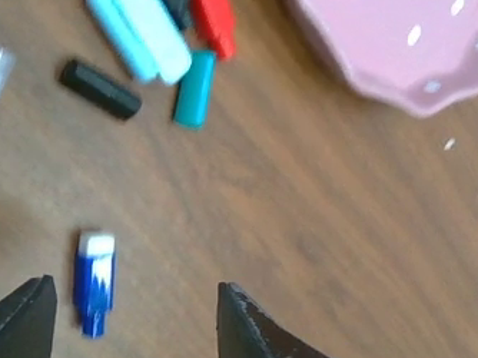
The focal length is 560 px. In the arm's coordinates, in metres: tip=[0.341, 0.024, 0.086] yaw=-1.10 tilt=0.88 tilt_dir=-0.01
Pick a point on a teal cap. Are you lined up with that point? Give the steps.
Teal cap: pixel (195, 85)
Where the gripper would land if lowered straight down: (45, 249)
Gap right in the image ≈ 0.061 m
Gap up in the image ≈ 0.064 m
Image right, in the arm's axes = (cos(yaw), sin(yaw)) = (cos(-1.10), sin(-1.10)) = (0.454, -0.891)
Image up, in the arm's axes = (-sin(yaw), cos(yaw)) = (0.891, 0.454)
Move = gap right × image right + gap up × image up = 0.061 × (0.454, -0.891) + 0.064 × (0.891, 0.454) = (0.085, -0.025) m
New position = tip + move = (0.341, 0.024) + (0.085, -0.025) = (0.426, -0.001) m
Length of the move = √(0.085² + (-0.025)²) = 0.089 m
Lined up (within 0.02 m)? 0.089 ≥ 0.02, so no
